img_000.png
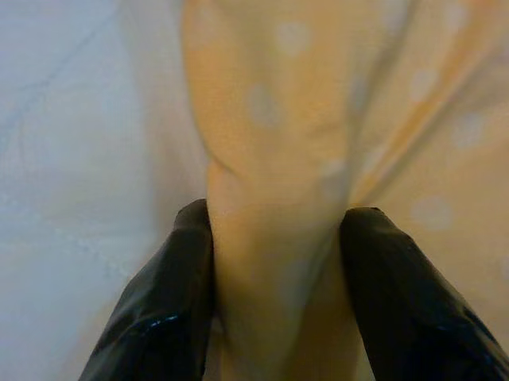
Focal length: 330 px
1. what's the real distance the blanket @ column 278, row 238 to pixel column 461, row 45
The distance is about 3.1 inches.
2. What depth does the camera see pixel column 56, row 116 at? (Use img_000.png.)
Its depth is about 3.7 inches.
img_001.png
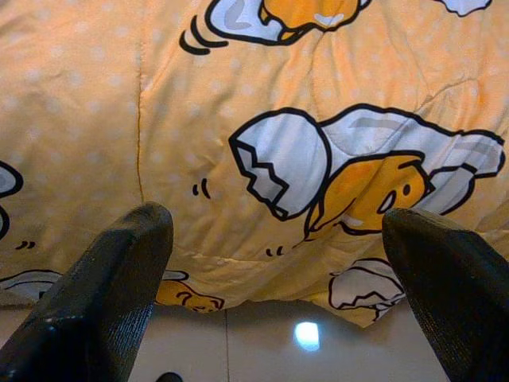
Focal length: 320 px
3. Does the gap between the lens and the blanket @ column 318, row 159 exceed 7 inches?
yes
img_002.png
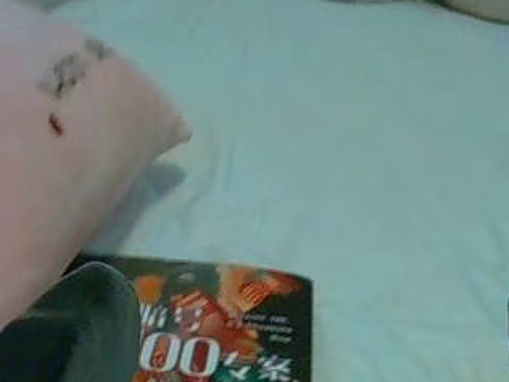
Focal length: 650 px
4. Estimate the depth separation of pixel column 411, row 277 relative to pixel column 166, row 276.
2.6 inches farther.
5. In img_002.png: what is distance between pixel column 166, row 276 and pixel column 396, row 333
It's about 5.5 inches.
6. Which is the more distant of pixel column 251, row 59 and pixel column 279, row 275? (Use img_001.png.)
Pixel column 279, row 275 is further.
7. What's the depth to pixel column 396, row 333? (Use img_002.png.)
It's about 14.6 inches away.
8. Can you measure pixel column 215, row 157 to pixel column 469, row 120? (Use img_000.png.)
roughly 3.0 inches
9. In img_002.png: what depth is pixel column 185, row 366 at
About 12.0 inches from the camera.
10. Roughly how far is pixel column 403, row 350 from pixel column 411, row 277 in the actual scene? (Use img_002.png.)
roughly 3.0 inches
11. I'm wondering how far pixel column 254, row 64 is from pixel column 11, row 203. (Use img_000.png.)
Somewhere around 3.0 inches.
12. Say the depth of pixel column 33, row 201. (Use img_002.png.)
Pixel column 33, row 201 sits about 10.5 inches away.
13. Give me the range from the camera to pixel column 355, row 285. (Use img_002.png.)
The camera is 16.0 inches from pixel column 355, row 285.
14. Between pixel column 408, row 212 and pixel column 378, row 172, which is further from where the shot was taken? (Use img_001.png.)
Pixel column 378, row 172 is further away.
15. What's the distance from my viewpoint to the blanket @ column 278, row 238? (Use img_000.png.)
Depth: 3.0 inches.
